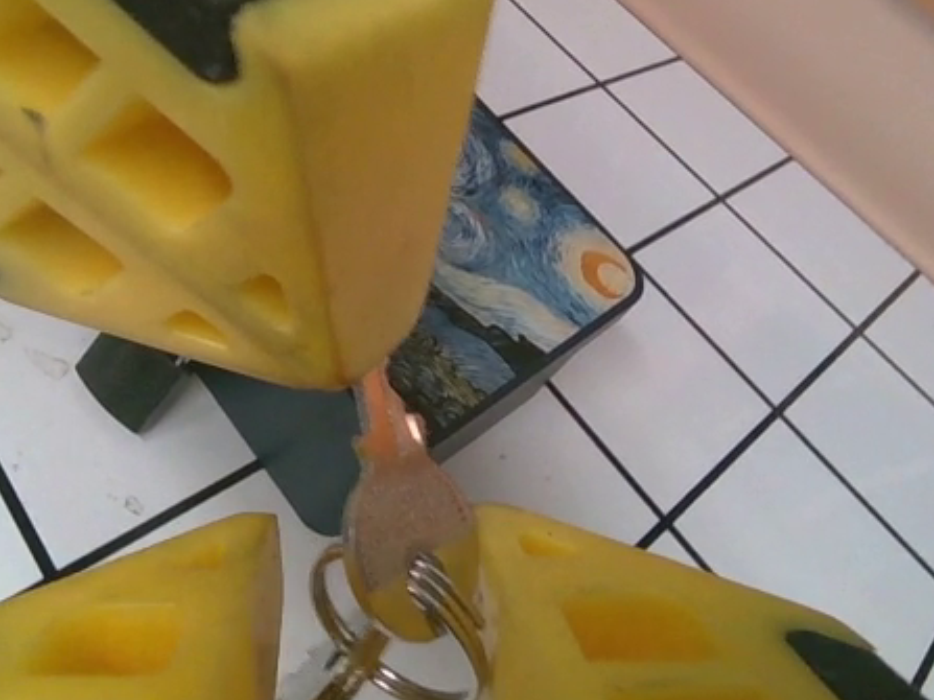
How much more must the gripper move forward for its fingers to be level with the key near (x=408, y=510)? A rough figure will do.
=> The forward distance from the fingertips along the tool axis to the key near (x=408, y=510) is 6 millimeters.
For the fingers to point straight at the key near (x=408, y=510), how much horizontal and vertical travel is needed? A rough figure will do.
=> In the plane normal to the approach direction, the tool must move to align with the key near (x=408, y=510) by 5 millimeters right and 0 millimeters up.
